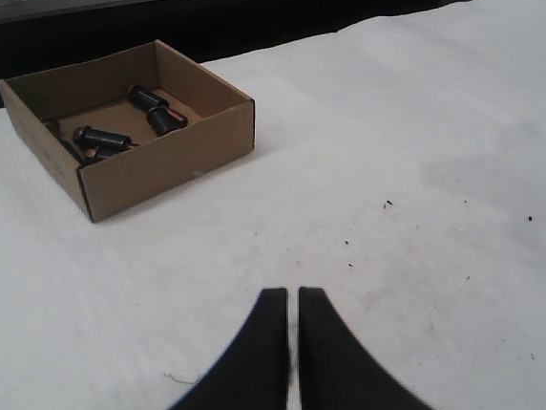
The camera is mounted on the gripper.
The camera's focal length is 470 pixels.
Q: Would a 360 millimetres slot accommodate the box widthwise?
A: yes
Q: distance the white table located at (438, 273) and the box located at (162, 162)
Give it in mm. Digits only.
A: 209
